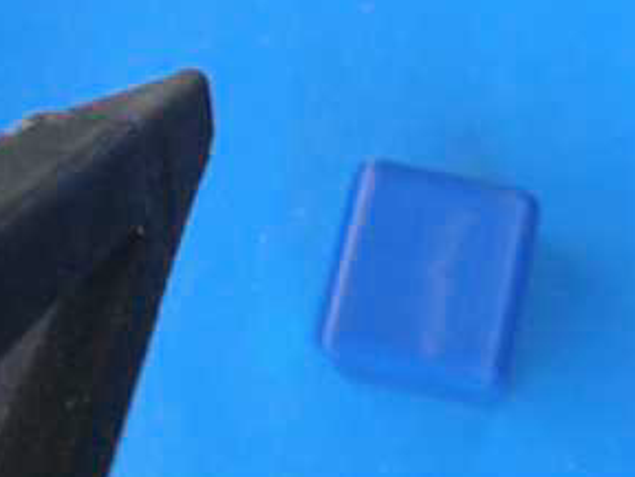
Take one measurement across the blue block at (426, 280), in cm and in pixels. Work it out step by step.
Actual size ≈ 3.8 cm
Edges: (334, 261), (517, 299)
Size in the image = sqrt((517 - 334)^2 + (299 - 261)^2) = 187 px
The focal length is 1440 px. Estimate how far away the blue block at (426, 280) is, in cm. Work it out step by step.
Distance from the camera = focal length * actual size / size in the image = 1440 * 3.8 / 187 = 29.3 cm
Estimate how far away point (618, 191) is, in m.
0.33
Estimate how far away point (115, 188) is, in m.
0.13
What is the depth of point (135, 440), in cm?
31.5
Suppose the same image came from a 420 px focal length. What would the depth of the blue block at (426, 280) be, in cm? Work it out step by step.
Distance from the camera = focal length * actual size / size in the image = 420 * 3.8 / 187 = 8.5 cm
